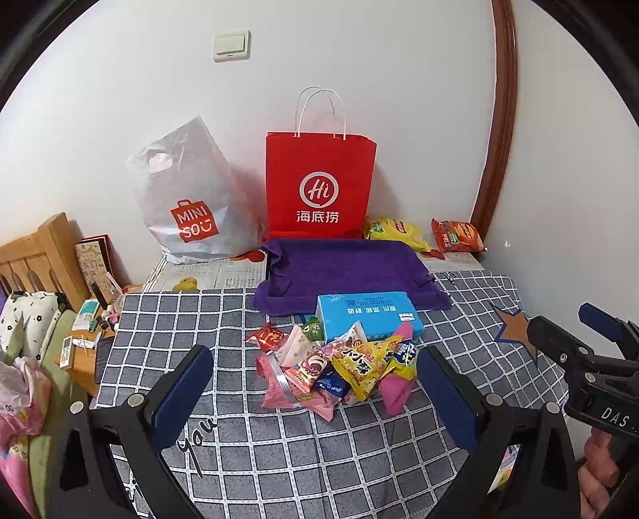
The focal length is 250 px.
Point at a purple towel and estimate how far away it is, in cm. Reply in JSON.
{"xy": [307, 269], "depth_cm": 53.0}
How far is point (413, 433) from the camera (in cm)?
25.9
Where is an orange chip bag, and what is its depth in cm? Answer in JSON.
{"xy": [455, 236], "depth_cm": 65.0}
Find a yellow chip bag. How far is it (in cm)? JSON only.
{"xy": [384, 228], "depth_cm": 62.1}
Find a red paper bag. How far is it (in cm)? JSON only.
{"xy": [318, 175], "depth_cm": 48.7}
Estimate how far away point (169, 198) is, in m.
0.415
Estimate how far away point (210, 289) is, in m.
0.464
